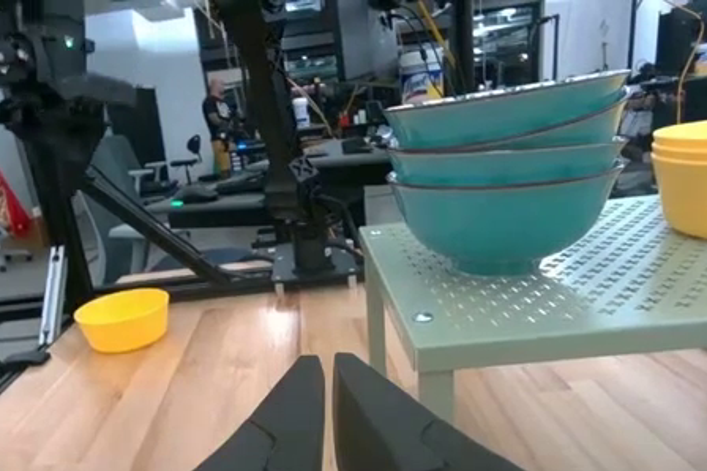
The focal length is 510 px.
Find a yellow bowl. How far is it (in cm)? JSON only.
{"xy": [117, 329], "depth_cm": 61.2}
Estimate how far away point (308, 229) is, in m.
0.76
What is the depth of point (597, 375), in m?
0.45
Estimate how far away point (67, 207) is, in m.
0.73
